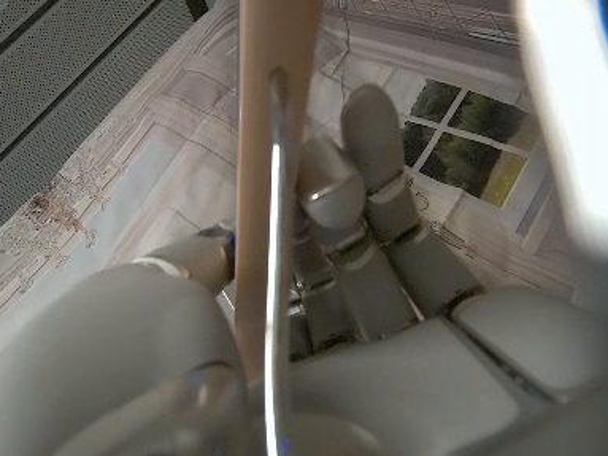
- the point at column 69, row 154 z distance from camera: 1.317 m.
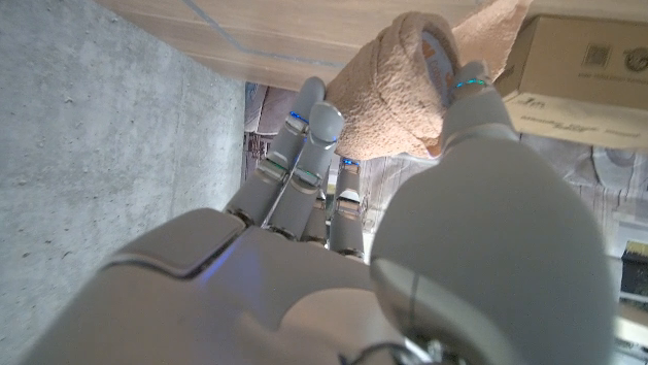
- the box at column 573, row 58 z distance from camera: 0.208 m.
